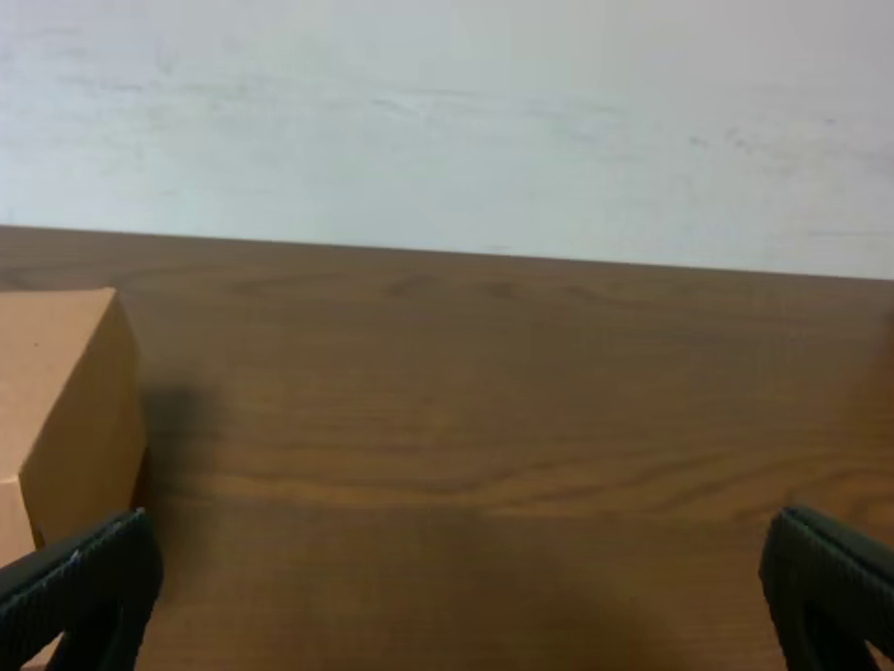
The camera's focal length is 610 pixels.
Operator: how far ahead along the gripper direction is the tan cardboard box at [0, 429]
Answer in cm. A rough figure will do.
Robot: 10
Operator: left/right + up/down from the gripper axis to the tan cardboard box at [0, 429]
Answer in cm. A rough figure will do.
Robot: left 15; down 4
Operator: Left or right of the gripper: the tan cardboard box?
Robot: left
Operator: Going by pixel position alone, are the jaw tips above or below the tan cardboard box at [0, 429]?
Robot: below
